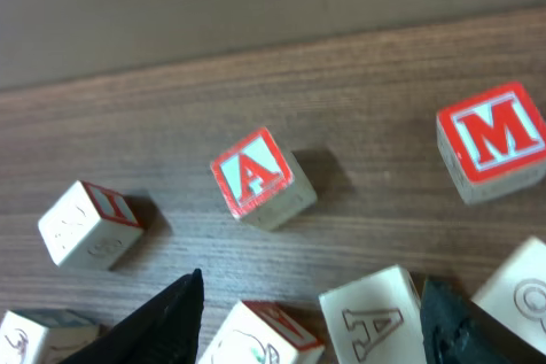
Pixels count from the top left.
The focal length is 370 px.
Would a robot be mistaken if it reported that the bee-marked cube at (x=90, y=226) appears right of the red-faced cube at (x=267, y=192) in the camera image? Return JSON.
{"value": "yes"}
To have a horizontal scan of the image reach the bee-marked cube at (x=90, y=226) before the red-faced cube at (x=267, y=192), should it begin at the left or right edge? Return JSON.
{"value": "left"}
